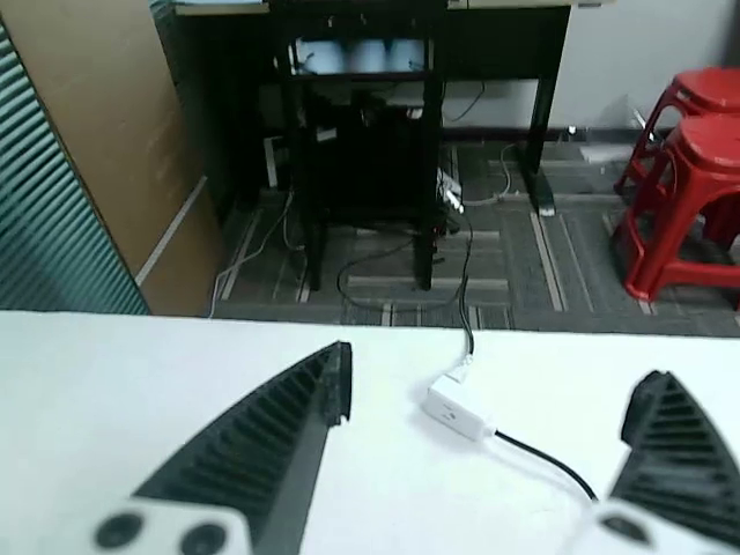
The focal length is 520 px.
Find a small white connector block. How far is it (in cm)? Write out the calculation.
Location: (451, 404)
Edge pixels: (429, 388), (491, 427)
Apparent size = sqrt((491 - 429)^2 + (427 - 388)^2) = 73 px
Real size ≈ 5.2 cm
Depth = focal length * real size / apparent size = 520 * 5.2 / 73 = 37.0 cm
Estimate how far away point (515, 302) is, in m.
1.417
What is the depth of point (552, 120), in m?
2.041
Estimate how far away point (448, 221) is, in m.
1.679
